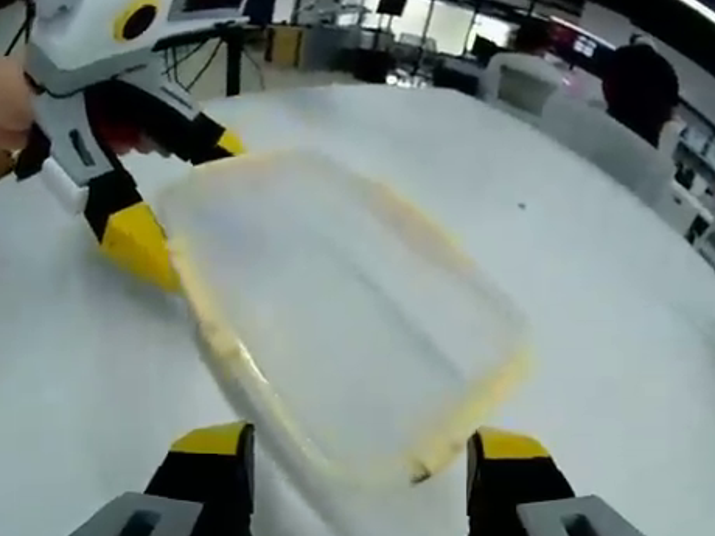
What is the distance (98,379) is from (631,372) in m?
0.380

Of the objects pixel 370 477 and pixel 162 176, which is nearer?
pixel 370 477

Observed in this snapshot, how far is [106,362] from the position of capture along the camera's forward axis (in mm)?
140

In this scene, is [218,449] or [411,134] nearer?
[218,449]

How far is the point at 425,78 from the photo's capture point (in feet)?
13.651

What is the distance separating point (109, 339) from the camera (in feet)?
0.494

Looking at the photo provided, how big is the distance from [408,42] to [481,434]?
5.364 m

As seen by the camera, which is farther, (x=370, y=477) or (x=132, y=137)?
(x=132, y=137)

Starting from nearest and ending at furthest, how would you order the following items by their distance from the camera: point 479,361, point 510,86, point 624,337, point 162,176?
1. point 479,361
2. point 624,337
3. point 162,176
4. point 510,86

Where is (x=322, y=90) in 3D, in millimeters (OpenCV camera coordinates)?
(-70, -362, 600)

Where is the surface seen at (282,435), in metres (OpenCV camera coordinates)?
(-0.035, 0.078, 0.137)

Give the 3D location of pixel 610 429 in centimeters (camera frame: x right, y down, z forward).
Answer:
(17.4, 10.8, 15.6)

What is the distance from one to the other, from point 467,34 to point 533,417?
5365 millimetres

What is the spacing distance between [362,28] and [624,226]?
5.037 metres

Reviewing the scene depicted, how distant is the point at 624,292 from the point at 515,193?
0.185 metres

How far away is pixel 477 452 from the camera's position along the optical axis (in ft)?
0.265

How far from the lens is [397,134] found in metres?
0.452

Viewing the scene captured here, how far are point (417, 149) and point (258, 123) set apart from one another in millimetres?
221

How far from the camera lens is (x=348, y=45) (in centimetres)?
411.2

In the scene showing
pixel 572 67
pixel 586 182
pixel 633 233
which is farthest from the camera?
pixel 572 67

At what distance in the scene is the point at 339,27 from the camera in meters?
3.916

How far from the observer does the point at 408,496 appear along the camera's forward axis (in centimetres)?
12.3

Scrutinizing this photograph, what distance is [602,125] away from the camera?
69.2 cm
